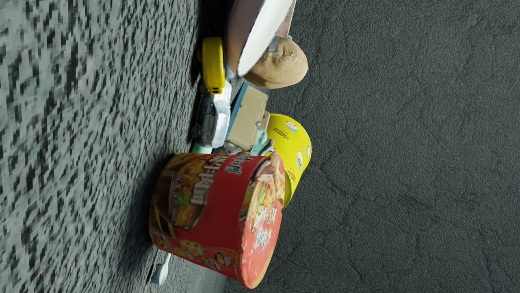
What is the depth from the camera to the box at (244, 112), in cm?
67.4
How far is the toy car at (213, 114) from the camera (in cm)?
46.8
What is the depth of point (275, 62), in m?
0.730
